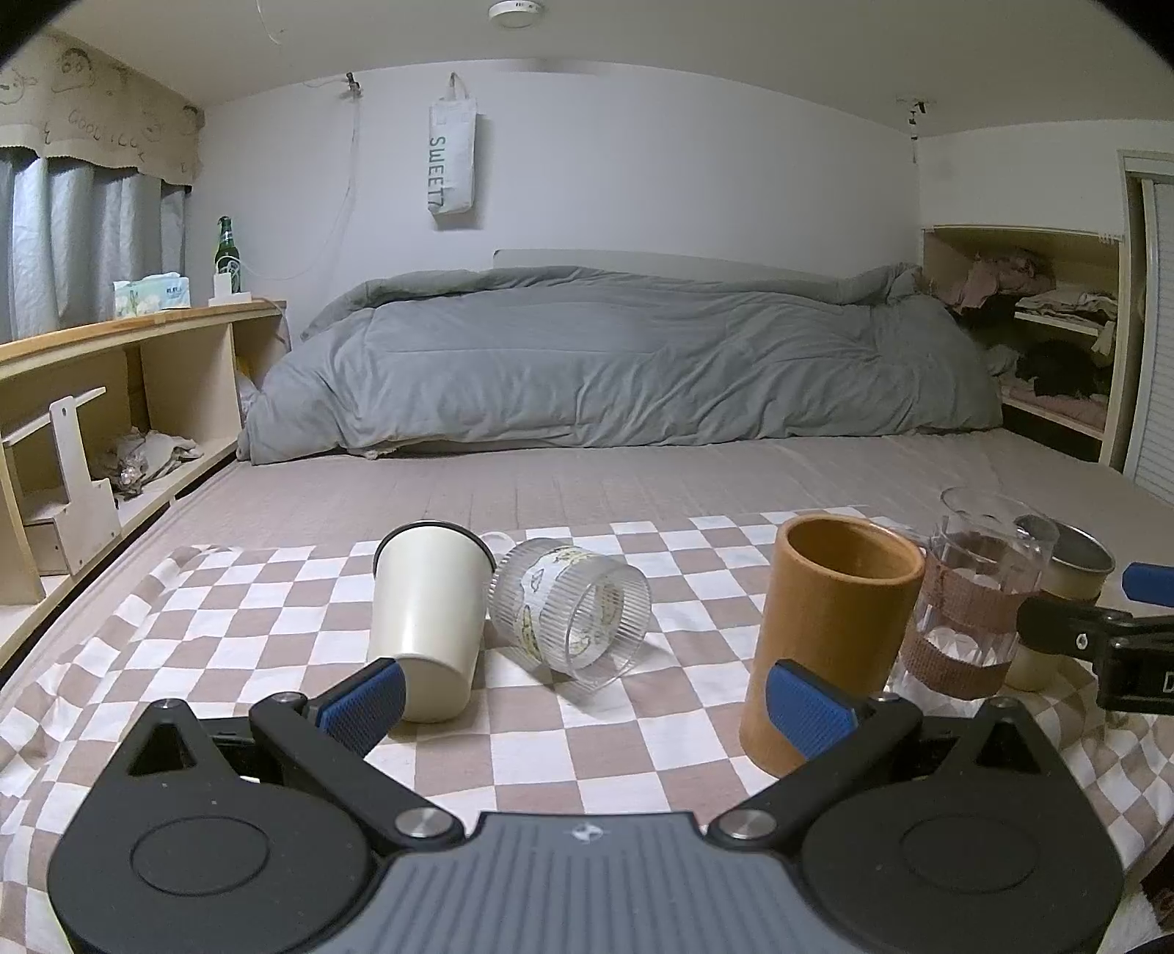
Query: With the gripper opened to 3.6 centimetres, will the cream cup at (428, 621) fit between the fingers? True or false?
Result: False.
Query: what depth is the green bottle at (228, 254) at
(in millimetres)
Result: 1060
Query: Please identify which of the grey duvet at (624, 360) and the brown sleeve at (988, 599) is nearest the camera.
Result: brown sleeve
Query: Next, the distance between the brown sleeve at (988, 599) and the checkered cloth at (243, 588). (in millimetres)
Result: 532
